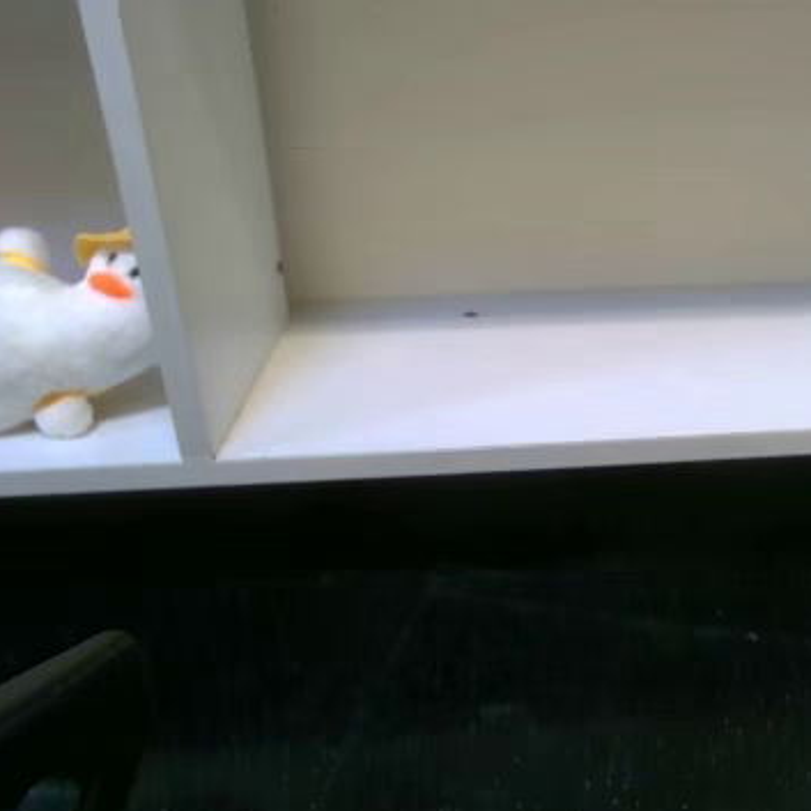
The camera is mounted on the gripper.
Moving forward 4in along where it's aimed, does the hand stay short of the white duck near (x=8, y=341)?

yes

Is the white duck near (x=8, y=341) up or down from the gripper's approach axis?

down

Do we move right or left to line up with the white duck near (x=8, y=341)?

left

